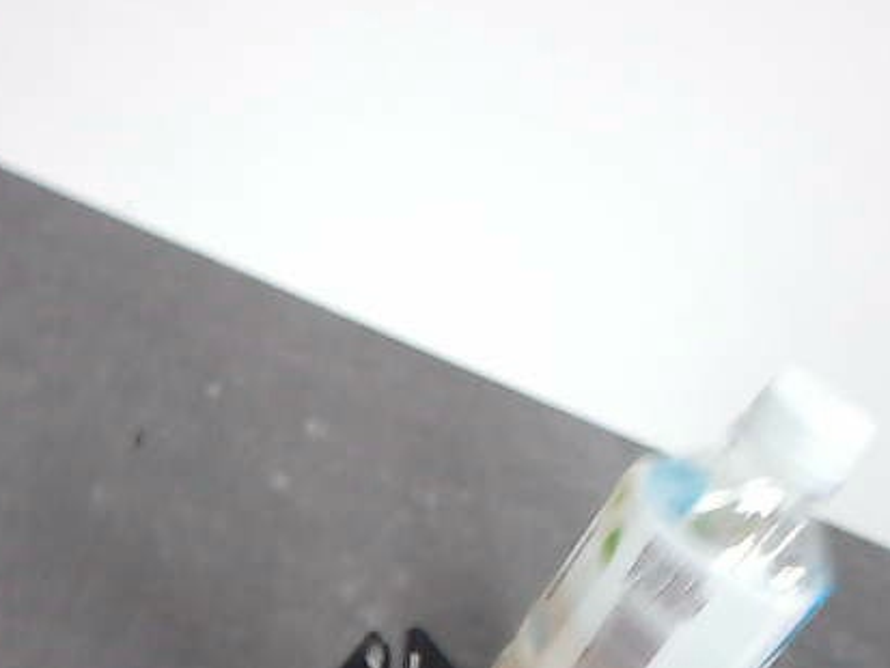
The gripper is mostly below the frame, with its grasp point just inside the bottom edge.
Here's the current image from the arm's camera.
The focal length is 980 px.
### Give the depth of the bottle relative to the camera. Round it.
The z-distance from the camera to the bottle is 25 cm.

### What's the horizontal offset of the bottle from the tool tip in this view? Round it.
The left/right displacement of the bottle relative to the tool tip is 8 cm right.

